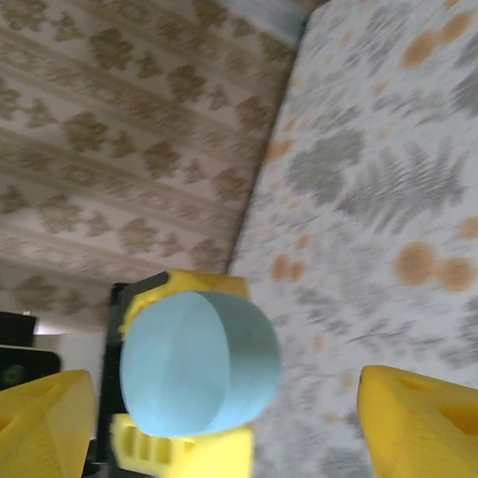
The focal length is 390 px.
1. How much lateral travel brings the tool tip in line with the case at pixel 200,363?
left 0.7 cm
2. How much farther forward along the gripper's pointing direction is the case at pixel 200,363 than the fingertips?
1.0 cm
